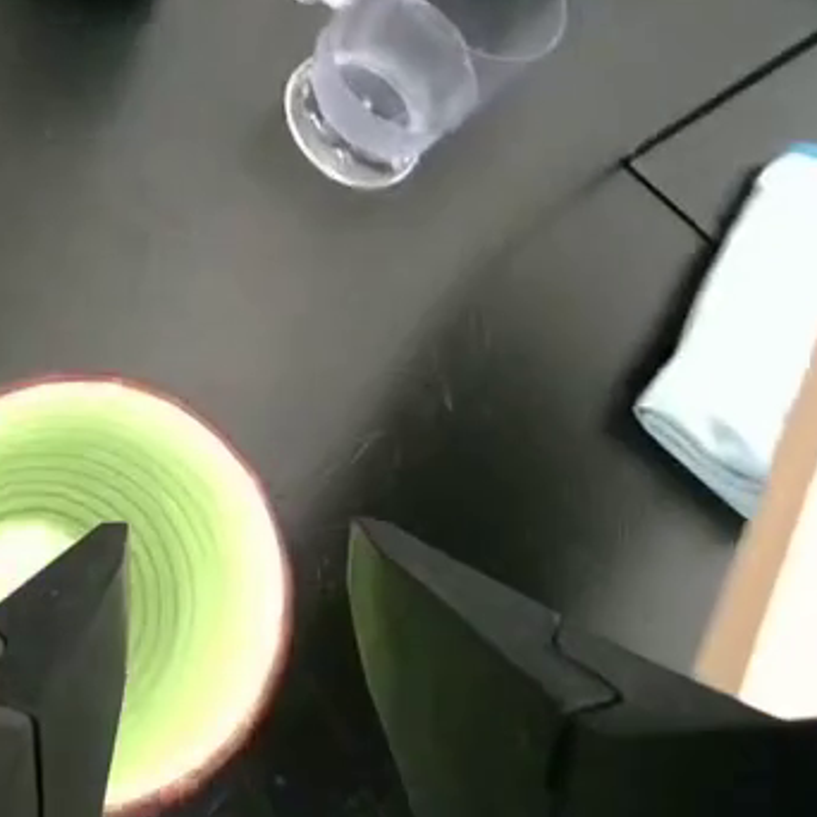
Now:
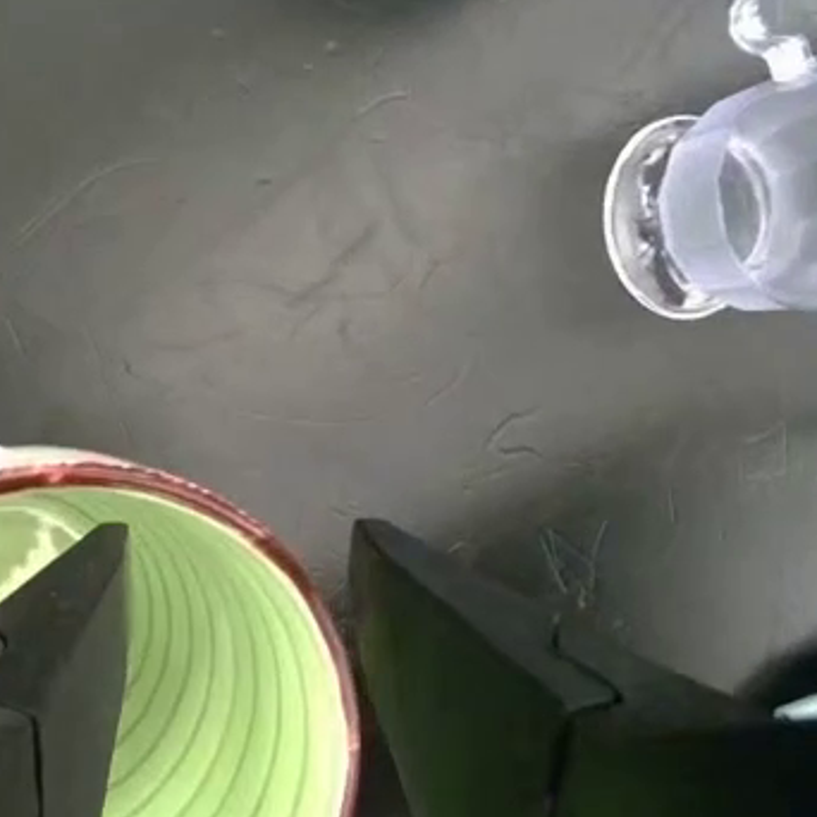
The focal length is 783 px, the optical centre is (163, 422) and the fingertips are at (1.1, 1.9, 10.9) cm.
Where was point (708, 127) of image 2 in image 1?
[322, 58]
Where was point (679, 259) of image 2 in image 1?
[365, 145]
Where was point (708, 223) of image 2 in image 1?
[365, 118]
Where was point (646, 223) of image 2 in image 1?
[329, 137]
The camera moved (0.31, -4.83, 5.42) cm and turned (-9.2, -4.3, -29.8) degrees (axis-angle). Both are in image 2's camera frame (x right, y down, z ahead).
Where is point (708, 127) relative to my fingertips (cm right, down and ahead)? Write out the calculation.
Same point in image 1: (322, 58)
Lens distortion: small
Corrected for the turn = (322, 58) rotated by (9.2, 4.3, 29.8) degrees = (612, 48)
Shift in x = 612 - 708 = -96 px
Pixels from centre = 612 - 163 = 449 px
Depth = (focal length * move right - pixels from centre * move ahead) / shift = (783 * 0.31 - 449 * 5.42) / (-96) = (242.73 - 2433.58) / (-96) = -2190.85 / (-96) = 22.8 cm
Right of the camera ≈ 16.1 cm
Down from the camera ≈ -8.7 cm
Offset = (right, down, depth) - fingertips = (16.1, -8.7, 22.8) - (1.1, 1.9, 10.9) = (15.0, -10.6, 11.9) cm
Would the fingertips close on that exact spot? no
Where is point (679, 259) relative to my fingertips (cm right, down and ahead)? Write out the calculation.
Same point in image 1: (365, 145)
Lens distortion: small
Corrected for the turn = (365, 145) rotated by (9.2, 4.3, 29.8) degrees = (597, 159)
Shift in y = 159 - 259 = -100 px
Pixels from centre = 159 - 422 = -263 px
Depth = (focal length * move down - pixels from centre * move ahead) / shift = (783 * (-4.83) - (-263) * 5.42) / (-100) = (-3781.89 - (-1425.46)) / (-100) = -2356.43 / (-100) = 23.6 cm
Right of the camera ≈ 15.8 cm
Down from the camera ≈ -5.0 cm
Offset = (right, down, depth) - fingertips = (15.8, -5.0, 23.6) - (1.1, 1.9, 10.9) = (14.7, -6.9, 12.7) cm
Would the fingertips close on that exact spot? no
